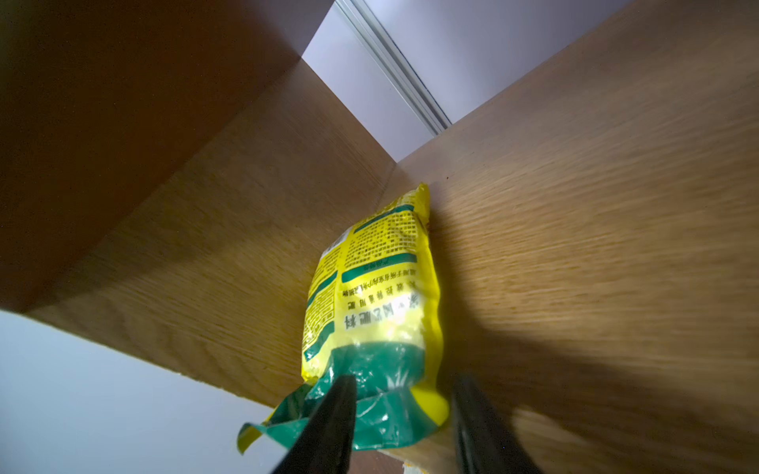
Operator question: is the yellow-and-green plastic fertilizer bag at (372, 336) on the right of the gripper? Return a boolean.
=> false
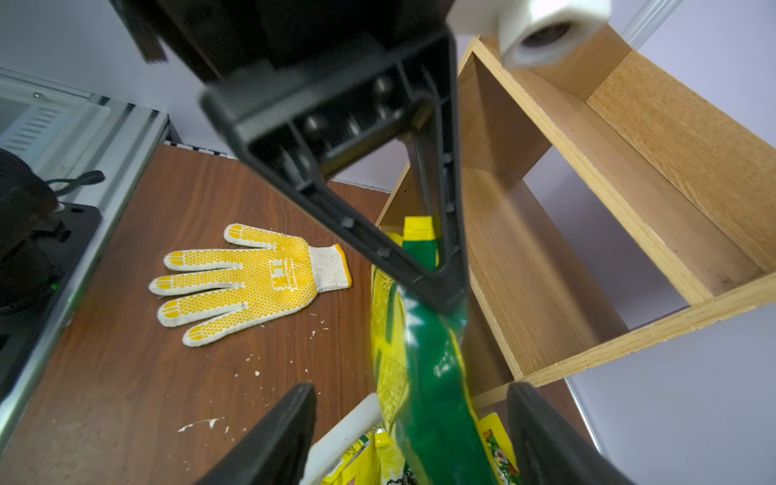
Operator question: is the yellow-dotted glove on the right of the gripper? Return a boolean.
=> false
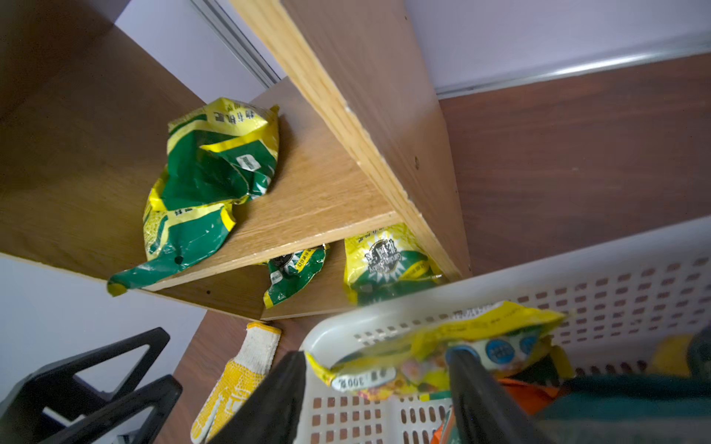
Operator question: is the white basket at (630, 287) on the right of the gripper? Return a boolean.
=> true
